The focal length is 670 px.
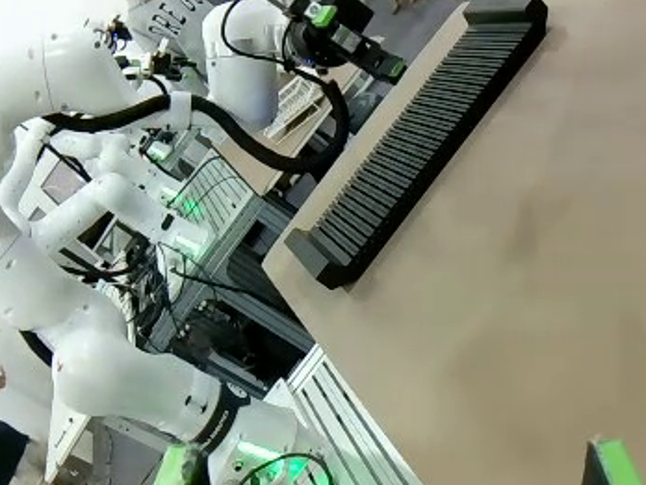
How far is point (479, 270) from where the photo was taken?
2.193 feet

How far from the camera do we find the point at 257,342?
261.0 centimetres

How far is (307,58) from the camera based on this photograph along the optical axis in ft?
2.51

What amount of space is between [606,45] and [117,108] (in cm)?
59.8

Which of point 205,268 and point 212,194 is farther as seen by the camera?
point 212,194

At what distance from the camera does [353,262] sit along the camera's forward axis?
84.9 cm

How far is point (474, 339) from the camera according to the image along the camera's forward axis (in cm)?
61.2

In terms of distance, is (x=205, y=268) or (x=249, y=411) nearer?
(x=249, y=411)

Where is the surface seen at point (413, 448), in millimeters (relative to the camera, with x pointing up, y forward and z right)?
(-189, 590, 81)

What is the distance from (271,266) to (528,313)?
0.60 metres

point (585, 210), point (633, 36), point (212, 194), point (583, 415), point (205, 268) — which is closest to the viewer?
point (583, 415)

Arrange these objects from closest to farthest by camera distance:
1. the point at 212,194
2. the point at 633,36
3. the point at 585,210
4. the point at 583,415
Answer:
the point at 583,415 < the point at 585,210 < the point at 633,36 < the point at 212,194

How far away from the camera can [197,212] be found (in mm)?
2417

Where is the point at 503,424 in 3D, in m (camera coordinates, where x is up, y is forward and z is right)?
(-0.149, 0.519, 0.147)

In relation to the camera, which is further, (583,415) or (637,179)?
(637,179)

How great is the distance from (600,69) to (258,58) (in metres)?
0.41

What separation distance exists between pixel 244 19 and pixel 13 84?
29.0 cm

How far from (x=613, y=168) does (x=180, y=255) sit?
1631 millimetres

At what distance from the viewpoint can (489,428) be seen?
1.737 feet

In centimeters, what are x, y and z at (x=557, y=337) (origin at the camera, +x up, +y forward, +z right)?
(-7.9, 52.9, 19.5)

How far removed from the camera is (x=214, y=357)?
2.36 m

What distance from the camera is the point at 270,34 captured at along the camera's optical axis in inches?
30.56

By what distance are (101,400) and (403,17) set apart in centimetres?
401.0
